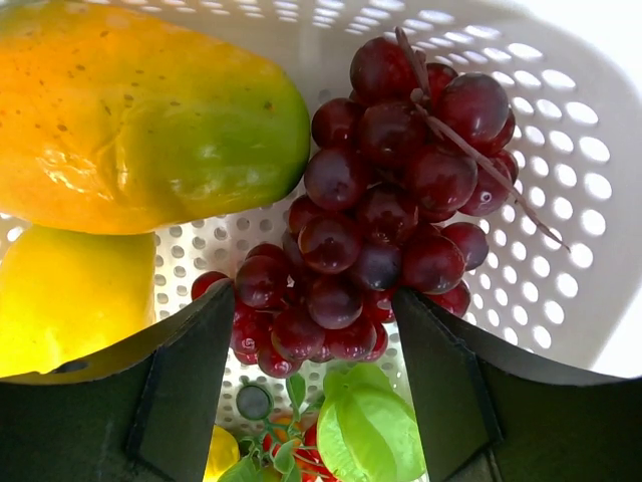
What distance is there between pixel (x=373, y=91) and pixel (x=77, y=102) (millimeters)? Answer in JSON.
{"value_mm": 80}
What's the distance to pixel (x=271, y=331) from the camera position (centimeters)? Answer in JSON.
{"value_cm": 15.0}
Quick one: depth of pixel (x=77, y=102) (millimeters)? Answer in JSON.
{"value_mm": 94}
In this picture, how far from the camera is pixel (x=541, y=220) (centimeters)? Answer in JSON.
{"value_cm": 13.5}
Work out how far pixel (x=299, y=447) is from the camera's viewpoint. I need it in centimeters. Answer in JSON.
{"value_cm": 23.6}
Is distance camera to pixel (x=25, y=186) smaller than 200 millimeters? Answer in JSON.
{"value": true}
